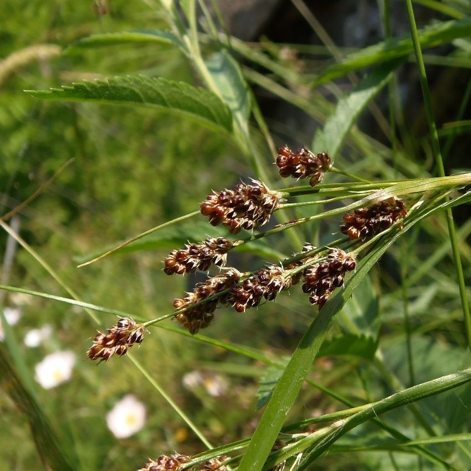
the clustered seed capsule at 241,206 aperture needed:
0.007 meters
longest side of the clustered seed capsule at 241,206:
0.012 meters
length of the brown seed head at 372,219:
0.010 meters
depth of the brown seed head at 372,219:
0.141 meters
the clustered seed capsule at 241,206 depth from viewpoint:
0.136 meters
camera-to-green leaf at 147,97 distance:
0.174 meters
